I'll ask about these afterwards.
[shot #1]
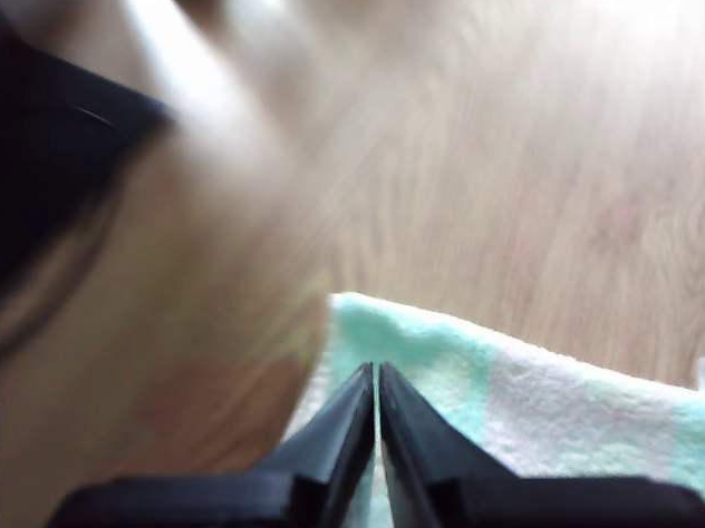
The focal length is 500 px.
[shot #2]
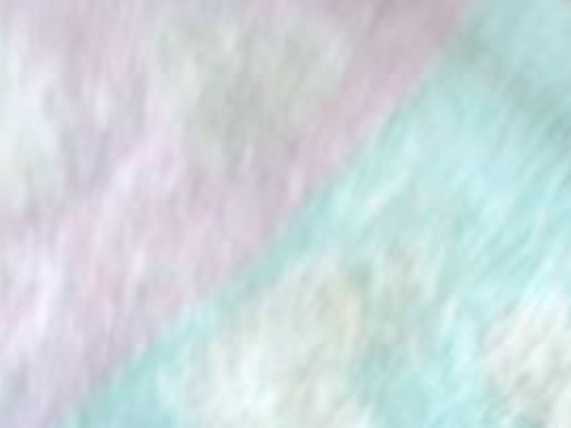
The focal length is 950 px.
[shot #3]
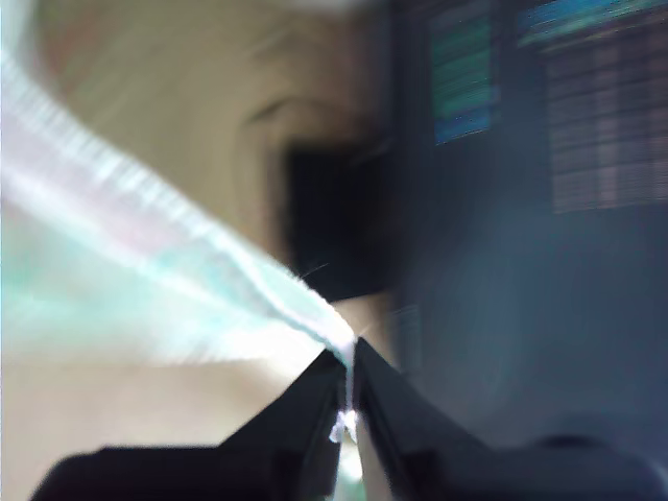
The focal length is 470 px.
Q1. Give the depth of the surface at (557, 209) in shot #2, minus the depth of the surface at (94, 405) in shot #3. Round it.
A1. -23 cm

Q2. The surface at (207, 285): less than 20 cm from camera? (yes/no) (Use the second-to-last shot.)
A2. Yes

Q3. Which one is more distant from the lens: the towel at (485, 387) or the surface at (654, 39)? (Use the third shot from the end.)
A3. The surface at (654, 39)

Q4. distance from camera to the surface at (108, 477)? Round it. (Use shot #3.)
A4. About 5 cm

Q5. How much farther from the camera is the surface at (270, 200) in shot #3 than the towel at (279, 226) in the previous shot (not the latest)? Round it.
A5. 36 cm

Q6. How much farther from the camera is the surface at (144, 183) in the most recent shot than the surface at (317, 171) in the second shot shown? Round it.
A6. 26 cm

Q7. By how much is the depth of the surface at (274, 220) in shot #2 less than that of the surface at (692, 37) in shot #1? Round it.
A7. 20 cm

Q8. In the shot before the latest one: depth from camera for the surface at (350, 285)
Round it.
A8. About 16 cm

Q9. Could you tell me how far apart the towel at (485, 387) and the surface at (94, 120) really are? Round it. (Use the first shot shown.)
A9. About 28 cm

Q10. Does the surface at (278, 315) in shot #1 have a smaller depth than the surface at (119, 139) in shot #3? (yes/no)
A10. Yes

